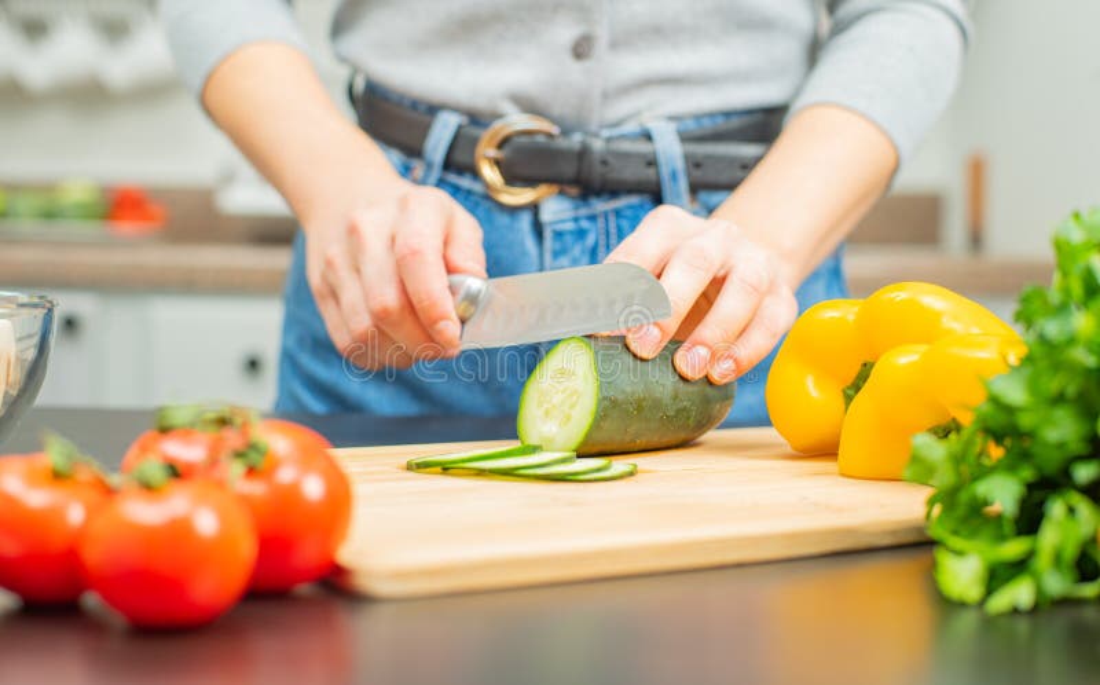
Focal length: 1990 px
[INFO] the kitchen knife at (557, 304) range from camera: 116.4cm
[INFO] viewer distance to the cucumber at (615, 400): 114.2cm
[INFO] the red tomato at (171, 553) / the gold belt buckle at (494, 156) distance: 55.9cm
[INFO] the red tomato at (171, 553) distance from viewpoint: 78.4cm
